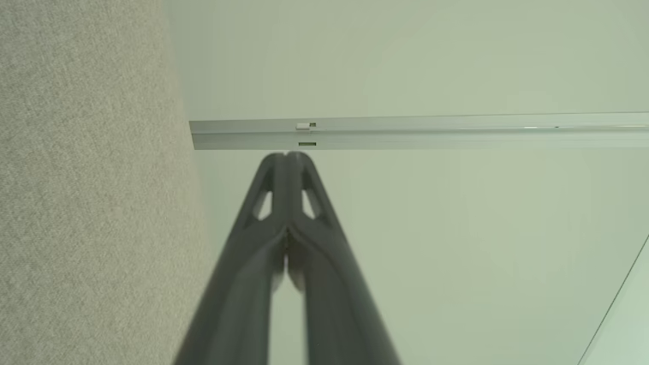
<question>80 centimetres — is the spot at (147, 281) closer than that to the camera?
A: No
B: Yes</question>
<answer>B</answer>
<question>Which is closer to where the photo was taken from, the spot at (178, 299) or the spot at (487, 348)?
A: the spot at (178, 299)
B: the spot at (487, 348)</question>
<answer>A</answer>
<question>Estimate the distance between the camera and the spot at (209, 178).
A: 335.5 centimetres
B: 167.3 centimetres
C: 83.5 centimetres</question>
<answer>C</answer>
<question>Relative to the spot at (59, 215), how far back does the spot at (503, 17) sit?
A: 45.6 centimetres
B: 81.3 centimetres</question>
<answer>A</answer>
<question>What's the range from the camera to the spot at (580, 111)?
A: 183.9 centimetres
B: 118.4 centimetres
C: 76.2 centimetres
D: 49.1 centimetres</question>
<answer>C</answer>
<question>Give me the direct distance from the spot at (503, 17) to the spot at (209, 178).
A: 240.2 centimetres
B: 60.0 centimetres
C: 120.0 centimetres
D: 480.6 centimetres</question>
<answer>B</answer>
